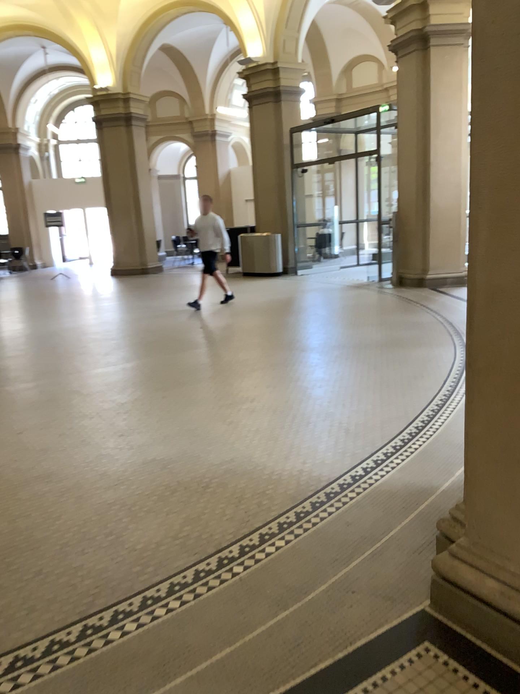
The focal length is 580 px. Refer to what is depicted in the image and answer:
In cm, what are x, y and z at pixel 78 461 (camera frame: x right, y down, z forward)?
(-115, 73, 364)

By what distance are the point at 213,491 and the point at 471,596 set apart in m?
1.53

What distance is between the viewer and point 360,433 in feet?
12.5

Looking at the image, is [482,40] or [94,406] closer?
[482,40]

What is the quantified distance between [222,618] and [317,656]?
39cm

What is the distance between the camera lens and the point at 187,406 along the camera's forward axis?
4.56 m

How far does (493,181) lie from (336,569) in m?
1.60

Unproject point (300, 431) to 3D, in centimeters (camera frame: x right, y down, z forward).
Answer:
(27, 58, 394)

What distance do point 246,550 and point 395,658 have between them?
834 mm

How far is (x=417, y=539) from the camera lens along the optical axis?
8.46 feet

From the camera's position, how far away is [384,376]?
16.0 feet

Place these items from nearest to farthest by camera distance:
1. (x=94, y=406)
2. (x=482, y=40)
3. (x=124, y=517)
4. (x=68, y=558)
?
1. (x=482, y=40)
2. (x=68, y=558)
3. (x=124, y=517)
4. (x=94, y=406)

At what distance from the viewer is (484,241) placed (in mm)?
1778

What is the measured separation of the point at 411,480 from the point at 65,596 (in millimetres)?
1809

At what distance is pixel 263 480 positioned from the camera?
128 inches

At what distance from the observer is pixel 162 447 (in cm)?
380

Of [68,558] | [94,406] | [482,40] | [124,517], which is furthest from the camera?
[94,406]

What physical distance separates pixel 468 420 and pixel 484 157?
33.0 inches

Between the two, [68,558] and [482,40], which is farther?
[68,558]

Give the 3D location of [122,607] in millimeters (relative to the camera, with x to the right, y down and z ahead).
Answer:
(-534, 1005, 2227)

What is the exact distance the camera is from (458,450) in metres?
3.46

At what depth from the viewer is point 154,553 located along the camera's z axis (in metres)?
2.58

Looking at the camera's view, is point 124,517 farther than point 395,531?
Yes
